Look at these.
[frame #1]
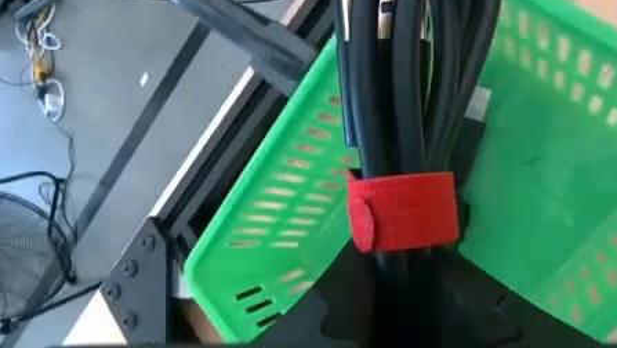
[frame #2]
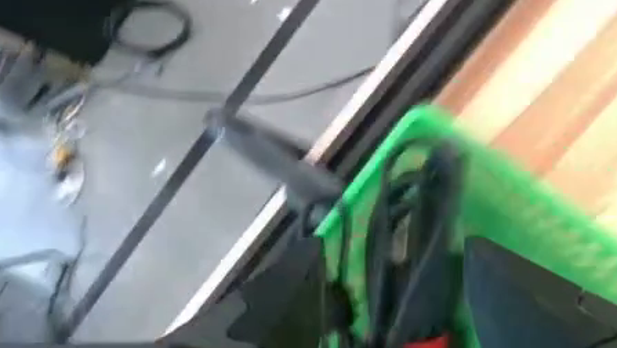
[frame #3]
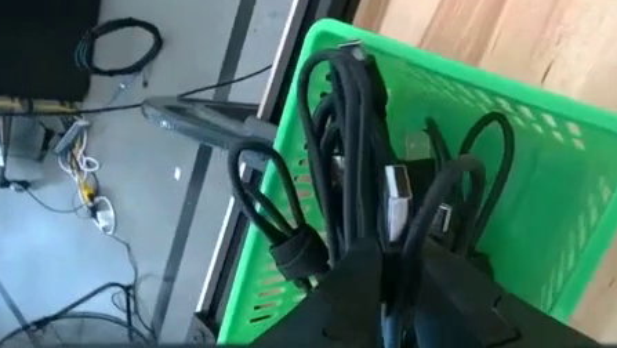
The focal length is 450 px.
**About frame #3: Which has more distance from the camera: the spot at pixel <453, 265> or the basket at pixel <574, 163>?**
basket at pixel <574, 163>

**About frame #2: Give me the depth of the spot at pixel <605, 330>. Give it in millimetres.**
56

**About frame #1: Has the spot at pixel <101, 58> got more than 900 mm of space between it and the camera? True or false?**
True.

